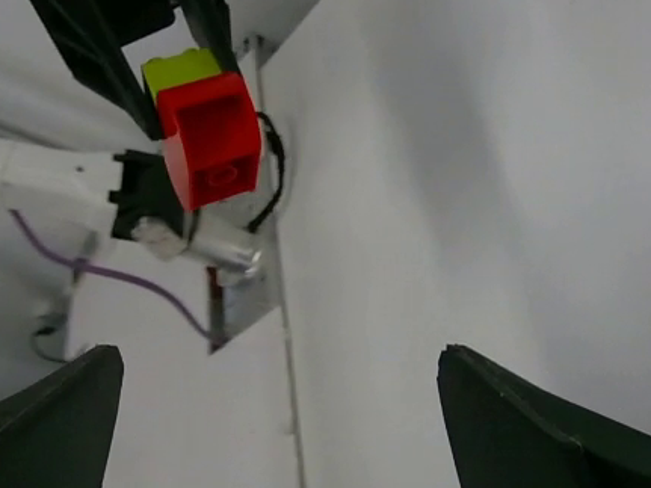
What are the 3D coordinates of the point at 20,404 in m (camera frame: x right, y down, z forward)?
(-0.053, 0.028, 0.098)

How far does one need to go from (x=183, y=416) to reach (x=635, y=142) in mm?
519

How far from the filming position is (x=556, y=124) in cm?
40.9

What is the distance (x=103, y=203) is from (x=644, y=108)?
0.428 metres

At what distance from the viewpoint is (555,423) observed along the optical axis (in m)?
0.093

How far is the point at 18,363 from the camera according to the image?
4.968 feet

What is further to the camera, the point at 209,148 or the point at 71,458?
the point at 209,148

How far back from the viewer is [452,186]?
463mm

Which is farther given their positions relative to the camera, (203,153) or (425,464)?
(425,464)

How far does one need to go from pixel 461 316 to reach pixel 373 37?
1.064 feet

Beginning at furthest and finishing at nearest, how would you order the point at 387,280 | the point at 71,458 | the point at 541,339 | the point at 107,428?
the point at 387,280, the point at 541,339, the point at 107,428, the point at 71,458

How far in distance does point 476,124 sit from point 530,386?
0.377 metres

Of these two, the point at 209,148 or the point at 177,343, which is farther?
the point at 177,343

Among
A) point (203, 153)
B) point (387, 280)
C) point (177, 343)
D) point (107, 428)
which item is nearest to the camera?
point (107, 428)

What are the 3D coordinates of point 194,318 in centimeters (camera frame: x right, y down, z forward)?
(-15.8, 8.9, 70.2)

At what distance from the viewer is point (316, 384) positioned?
1.674 feet

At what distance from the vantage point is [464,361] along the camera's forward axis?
0.431 ft

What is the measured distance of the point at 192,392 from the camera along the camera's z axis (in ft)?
2.155

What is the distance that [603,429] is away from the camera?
0.299 feet

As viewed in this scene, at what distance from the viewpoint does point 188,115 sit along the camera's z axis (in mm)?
234

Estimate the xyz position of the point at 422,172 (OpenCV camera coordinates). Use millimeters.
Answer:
(78, -57, 494)

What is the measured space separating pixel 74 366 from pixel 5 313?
143.5 centimetres

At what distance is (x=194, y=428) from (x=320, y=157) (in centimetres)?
32.1
